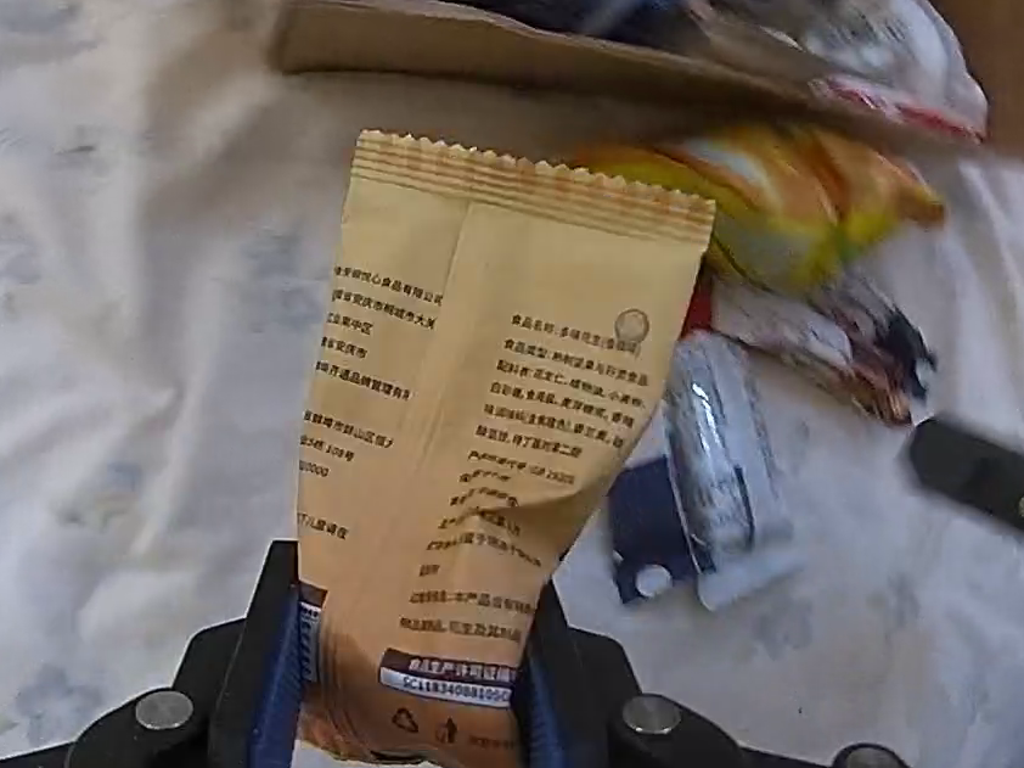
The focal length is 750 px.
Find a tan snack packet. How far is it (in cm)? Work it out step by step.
Position in the image: (498, 381)
Edges: (302, 426), (603, 497)
Apparent size = sqrt((603 - 302)**2 + (497 - 426)**2) = 309 px
Real size ~ 4.2 cm
Distance from the camera = focal length * real size / apparent size = 750 * 4.2 / 309 = 10.2 cm
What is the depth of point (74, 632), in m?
0.168
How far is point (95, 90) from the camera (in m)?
0.199
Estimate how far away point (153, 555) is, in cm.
17.8
